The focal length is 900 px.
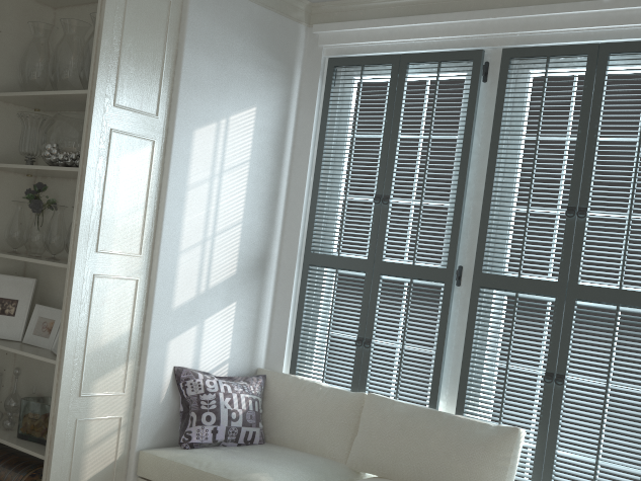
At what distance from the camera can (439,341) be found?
12.9 feet

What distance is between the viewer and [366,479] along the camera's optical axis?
386cm

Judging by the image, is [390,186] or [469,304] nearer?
[469,304]

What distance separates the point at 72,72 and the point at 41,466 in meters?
1.76

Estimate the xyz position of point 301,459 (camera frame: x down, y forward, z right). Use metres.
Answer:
(0.98, 3.96, -0.09)

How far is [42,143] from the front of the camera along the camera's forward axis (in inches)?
157

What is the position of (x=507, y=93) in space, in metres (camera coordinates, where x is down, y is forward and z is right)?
(-0.62, 3.83, 0.79)

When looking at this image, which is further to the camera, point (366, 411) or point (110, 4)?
point (366, 411)

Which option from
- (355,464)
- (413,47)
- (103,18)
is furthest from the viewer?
(413,47)

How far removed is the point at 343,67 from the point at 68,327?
1.81 m

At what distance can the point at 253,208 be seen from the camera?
14.4 ft

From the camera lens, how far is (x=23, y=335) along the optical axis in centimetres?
451

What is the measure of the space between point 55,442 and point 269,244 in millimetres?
1440

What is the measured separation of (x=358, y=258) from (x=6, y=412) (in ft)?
6.09

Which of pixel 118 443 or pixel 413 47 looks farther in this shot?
pixel 413 47

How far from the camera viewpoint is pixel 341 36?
4.46 meters

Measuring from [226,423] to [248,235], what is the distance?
0.92 metres

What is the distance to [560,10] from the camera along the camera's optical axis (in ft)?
12.2

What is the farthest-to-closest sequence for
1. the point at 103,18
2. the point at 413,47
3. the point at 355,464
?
the point at 413,47
the point at 355,464
the point at 103,18

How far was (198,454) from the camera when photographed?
12.7ft

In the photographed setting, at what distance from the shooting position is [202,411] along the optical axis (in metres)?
4.03

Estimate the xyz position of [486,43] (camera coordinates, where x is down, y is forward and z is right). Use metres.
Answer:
(-0.86, 3.97, 0.73)

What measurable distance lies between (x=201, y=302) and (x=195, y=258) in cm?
21
